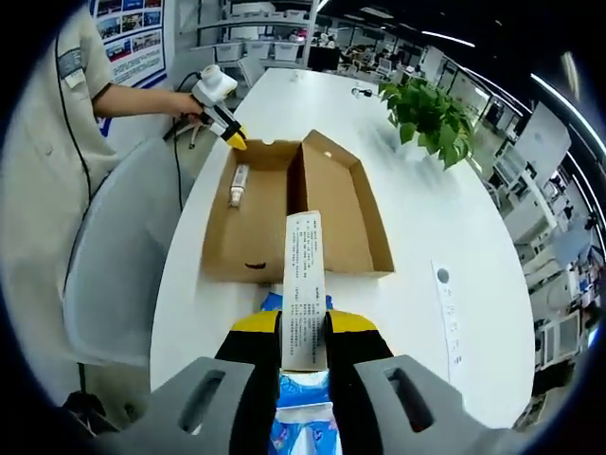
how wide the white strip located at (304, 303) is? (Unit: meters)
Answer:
~0.026 m
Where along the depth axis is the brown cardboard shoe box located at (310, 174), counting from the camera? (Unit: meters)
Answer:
~0.368 m
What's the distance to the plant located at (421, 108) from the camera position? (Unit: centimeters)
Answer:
~43.1 cm
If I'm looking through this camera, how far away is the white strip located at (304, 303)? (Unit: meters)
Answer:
~0.116 m
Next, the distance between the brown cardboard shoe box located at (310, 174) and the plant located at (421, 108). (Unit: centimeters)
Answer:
~41.1 cm
